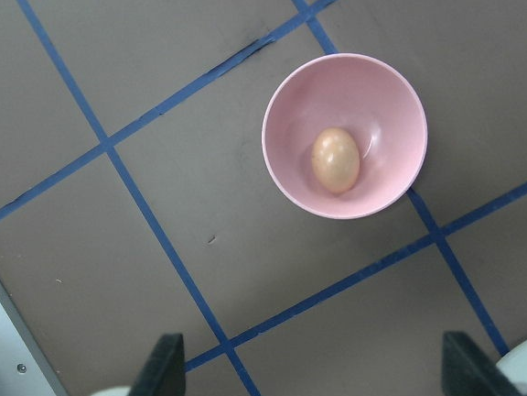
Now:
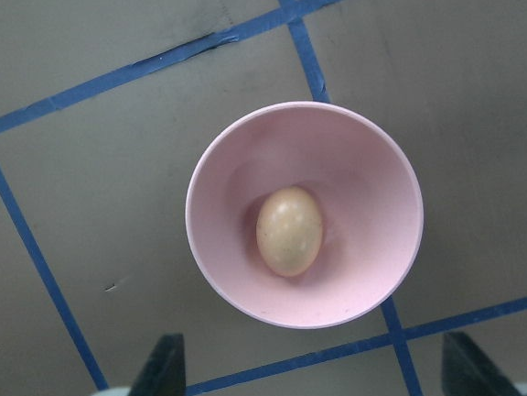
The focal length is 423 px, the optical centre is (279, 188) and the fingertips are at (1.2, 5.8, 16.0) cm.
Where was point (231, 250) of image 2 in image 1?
[298, 182]
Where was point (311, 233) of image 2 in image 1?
[351, 154]
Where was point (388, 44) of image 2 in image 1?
[376, 19]
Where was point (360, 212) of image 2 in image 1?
[383, 139]
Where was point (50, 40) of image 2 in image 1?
[150, 69]
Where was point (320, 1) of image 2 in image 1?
[324, 2]
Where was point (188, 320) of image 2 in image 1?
[272, 256]
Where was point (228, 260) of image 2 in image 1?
[298, 187]
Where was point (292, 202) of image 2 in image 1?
[333, 135]
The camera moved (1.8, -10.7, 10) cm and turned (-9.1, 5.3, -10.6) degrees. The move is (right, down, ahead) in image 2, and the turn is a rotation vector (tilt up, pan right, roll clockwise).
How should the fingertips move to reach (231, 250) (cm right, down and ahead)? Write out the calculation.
Match in image 1: (298, 182)
Lens distortion: small
Without the rotation = (298, 182) rotated by (9.1, -5.3, 10.6) degrees = (266, 114)
Shift in y = 114 - 250 = -136 px
Pixels from centre = 114 - 188 = -74 px
Depth = (focal length * move down - pixels from centre * move ahead) / shift = (423 * (-10.7) - (-74) * 10) / (-136) = (-4526.1 - (-740)) / (-136) = -3786.1 / (-136) = 27.8 cm
Right of the camera = (x - centre x) * depth / focal length = (231 - 279) * 27.8 / 423 = -3.2 cm
Down from the camera = (y - centre y) * depth / focal length = (250 - 188) * 27.8 / 423 = 4.1 cm
From the fingertips = (right, down, depth) - fingertips = (-3.2, 4.1, 27.8) - (1.2, 5.8, 16.0) = (-4.4, -1.7, 11.8) cm
Would closing now pinch that exact spot? no
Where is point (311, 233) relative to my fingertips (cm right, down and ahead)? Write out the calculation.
Match in image 1: (351, 154)
Lens distortion: small
Without the rotation = (351, 154) rotated by (9.1, -5.3, 10.6) degrees = (324, 97)
Shift in y = 97 - 233 = -136 px
Pixels from centre = 97 - 188 = -91 px
Depth = (focal length * move down - pixels from centre * move ahead) / shift = (423 * (-10.7) - (-91) * 10) / (-136) = (-4526.1 - (-910)) / (-136) = -3616.1 / (-136) = 26.6 cm
Right of the camera = (x - centre x) * depth / focal length = (311 - 279) * 26.6 / 423 = 2.0 cm
Down from the camera = (y - centre y) * depth / focal length = (233 - 188) * 26.6 / 423 = 2.8 cm
From the fingertips = (right, down, depth) - fingertips = (2.0, 2.8, 26.6) - (1.2, 5.8, 16.0) = (0.8, -3.0, 10.6) cm
Would closing now pinch that exact spot? no
